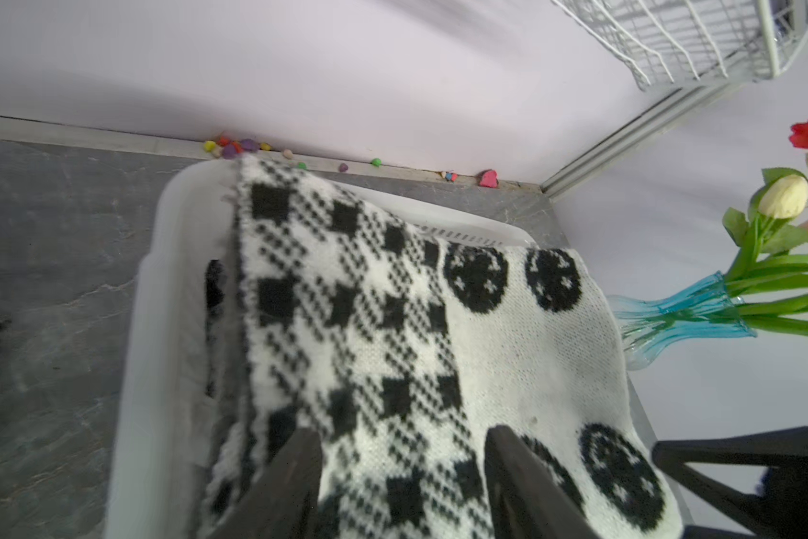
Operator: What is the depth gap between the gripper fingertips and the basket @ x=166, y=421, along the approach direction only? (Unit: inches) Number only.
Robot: 1.1
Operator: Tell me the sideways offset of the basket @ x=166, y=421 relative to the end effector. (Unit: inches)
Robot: 3.8 left
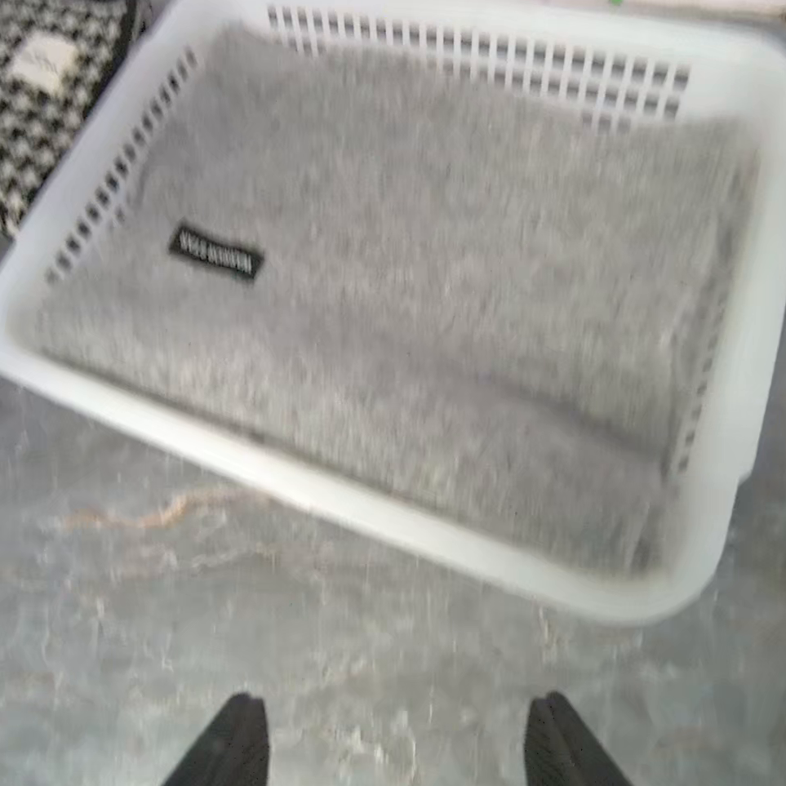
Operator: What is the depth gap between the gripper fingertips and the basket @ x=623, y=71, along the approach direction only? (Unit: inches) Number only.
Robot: 10.0
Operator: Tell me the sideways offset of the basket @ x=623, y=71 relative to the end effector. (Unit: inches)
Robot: 4.5 right
